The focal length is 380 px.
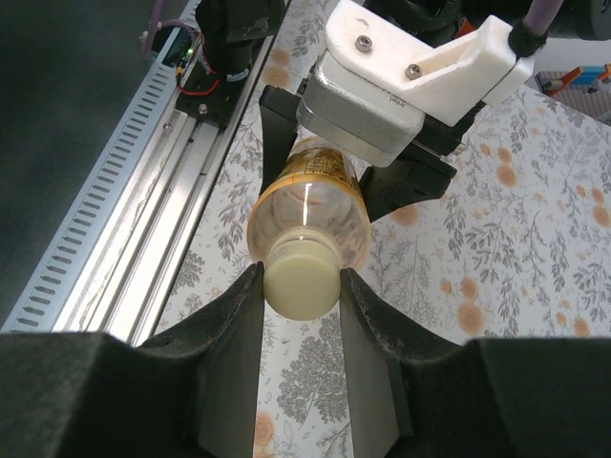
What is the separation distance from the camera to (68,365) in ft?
0.105

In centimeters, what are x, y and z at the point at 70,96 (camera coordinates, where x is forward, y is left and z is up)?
(44.9, 28.6, 15.8)

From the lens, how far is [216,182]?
1.543 ft

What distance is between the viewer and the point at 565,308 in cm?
56.4

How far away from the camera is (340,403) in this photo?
422mm

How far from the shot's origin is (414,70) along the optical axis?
0.129m

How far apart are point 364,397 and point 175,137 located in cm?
44.8

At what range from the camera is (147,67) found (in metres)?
0.493

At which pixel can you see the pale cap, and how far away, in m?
(302, 276), 0.141 m

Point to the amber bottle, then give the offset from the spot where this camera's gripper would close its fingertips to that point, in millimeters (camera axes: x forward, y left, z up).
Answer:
(314, 205), offset (20, -5, 29)

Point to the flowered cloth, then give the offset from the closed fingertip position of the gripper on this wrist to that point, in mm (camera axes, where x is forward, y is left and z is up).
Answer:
(534,248), offset (436, -358, -14)

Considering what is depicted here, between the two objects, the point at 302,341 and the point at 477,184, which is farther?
the point at 477,184

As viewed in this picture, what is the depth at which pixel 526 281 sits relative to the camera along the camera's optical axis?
1.833 ft

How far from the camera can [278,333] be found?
0.428 metres

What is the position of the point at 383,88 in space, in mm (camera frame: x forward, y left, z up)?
(126, -26, 47)

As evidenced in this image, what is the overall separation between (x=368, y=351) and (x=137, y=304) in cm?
36.8

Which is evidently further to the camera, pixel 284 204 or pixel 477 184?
pixel 477 184

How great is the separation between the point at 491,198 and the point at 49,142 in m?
0.612

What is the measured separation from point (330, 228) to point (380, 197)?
0.067 meters

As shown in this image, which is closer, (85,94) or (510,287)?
(85,94)
